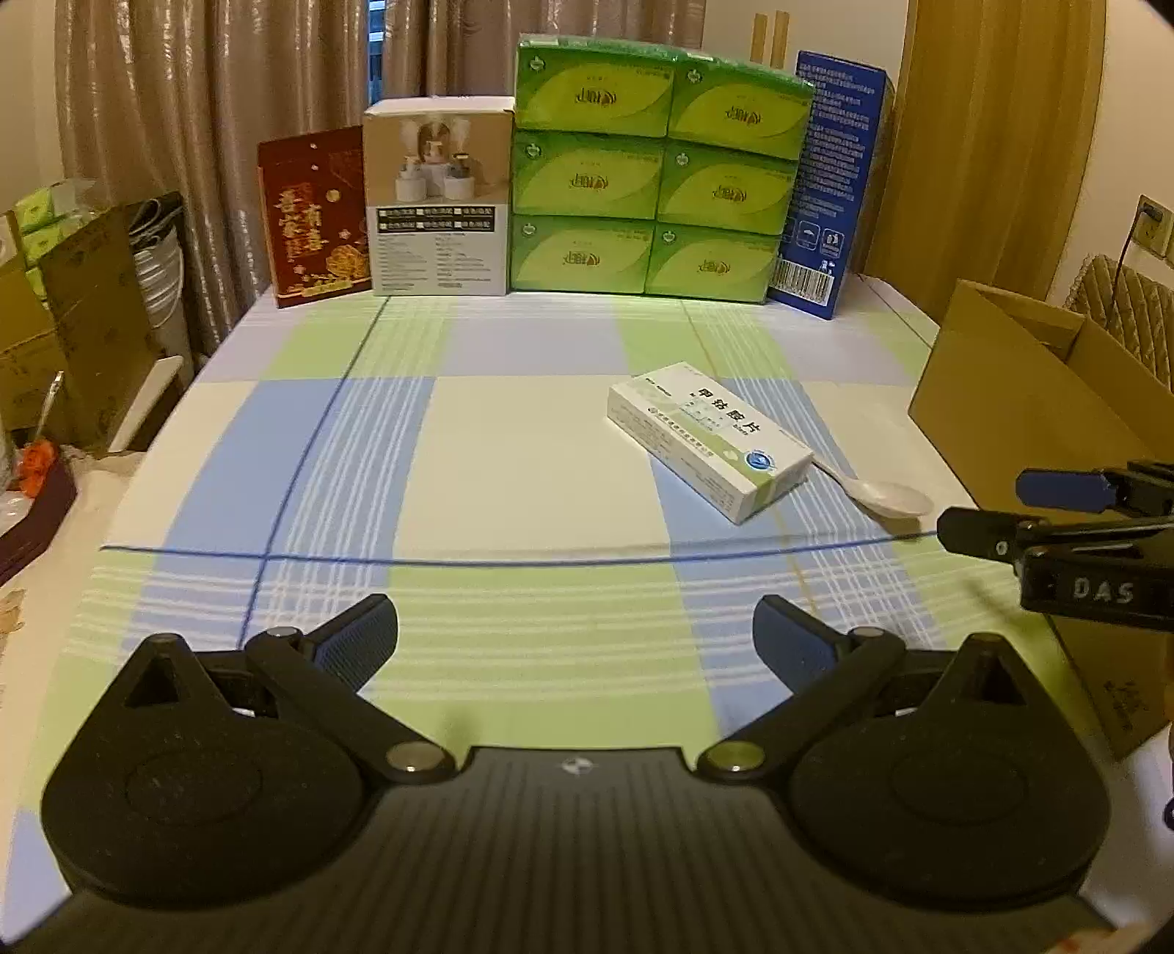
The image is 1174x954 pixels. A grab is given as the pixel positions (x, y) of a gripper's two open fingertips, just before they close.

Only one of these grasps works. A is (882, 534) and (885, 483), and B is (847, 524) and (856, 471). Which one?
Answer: A

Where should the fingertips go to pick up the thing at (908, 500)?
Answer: [[869, 476], [919, 545]]

